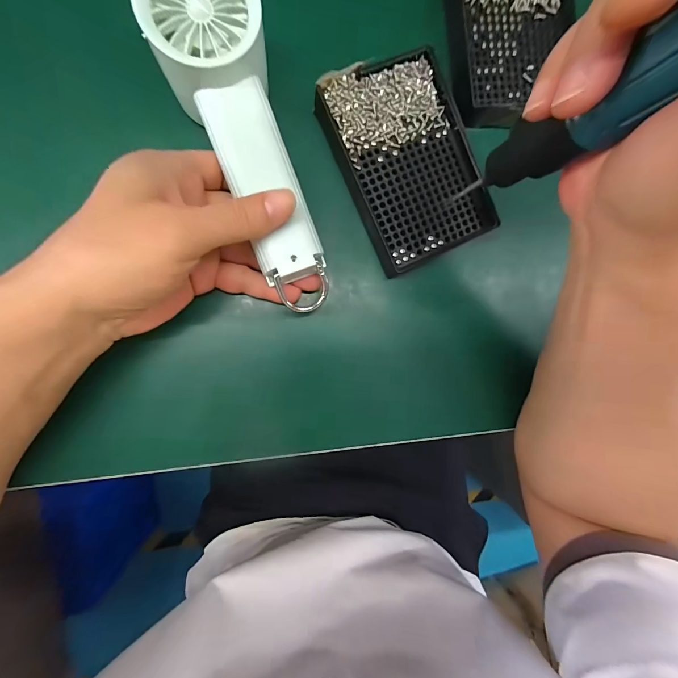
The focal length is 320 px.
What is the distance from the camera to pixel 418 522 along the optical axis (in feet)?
1.640

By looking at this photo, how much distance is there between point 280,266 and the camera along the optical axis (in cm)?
19.2

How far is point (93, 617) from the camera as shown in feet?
2.372

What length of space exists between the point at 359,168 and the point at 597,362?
0.193 metres

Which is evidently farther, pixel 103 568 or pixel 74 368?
pixel 103 568

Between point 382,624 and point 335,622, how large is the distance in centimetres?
3.7

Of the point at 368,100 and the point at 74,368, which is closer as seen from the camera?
the point at 74,368

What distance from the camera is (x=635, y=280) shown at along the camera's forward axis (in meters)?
0.141

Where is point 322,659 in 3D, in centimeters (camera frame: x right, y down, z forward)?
(-1.2, 23.3, 23.1)

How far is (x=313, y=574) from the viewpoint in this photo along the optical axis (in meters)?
0.286

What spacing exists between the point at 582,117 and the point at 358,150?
0.139 m

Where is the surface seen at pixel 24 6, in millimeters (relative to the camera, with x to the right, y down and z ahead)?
(-522, -553, 530)

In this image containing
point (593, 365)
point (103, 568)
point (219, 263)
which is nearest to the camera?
point (593, 365)

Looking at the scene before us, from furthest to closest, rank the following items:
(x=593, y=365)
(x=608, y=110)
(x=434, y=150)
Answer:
(x=434, y=150) → (x=593, y=365) → (x=608, y=110)

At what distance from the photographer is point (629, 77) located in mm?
105

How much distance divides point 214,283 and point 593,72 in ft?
0.678

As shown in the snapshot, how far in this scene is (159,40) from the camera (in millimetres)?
161

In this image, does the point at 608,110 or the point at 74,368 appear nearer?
the point at 608,110

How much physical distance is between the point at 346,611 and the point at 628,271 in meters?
0.309

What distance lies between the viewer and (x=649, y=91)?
10.5 cm

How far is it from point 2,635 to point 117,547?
0.692 ft

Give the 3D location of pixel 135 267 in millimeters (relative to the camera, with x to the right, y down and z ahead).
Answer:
(-93, -33, 147)

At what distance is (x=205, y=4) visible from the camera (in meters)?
0.166
